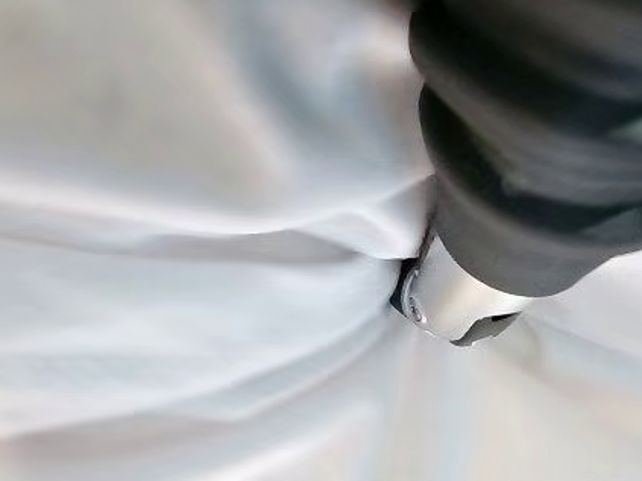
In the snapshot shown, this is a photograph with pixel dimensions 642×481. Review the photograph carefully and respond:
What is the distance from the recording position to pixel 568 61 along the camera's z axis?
66 mm

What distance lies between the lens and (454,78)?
0.256ft

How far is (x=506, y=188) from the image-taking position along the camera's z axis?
0.092 metres

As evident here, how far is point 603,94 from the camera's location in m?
0.068

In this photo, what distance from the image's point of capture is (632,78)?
64mm

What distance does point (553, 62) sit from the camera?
6.8 centimetres

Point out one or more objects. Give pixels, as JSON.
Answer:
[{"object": "folds", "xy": [144, 261]}]

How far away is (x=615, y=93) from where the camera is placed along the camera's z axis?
68mm

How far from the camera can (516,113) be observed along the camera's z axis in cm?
7.5
